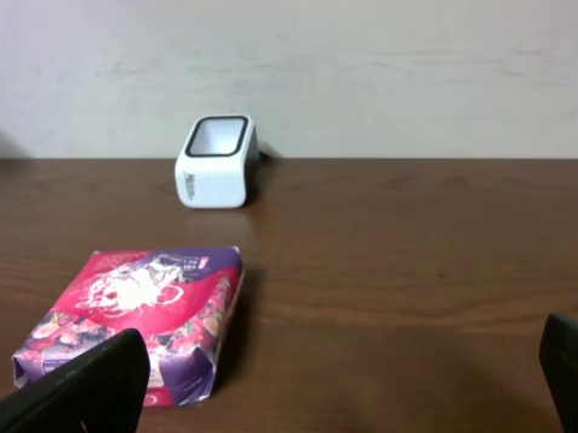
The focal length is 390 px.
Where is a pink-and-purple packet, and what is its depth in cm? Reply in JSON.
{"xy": [163, 292], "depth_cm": 28.2}
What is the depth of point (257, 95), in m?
0.57
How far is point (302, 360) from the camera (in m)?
0.29
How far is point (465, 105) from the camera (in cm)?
54.8
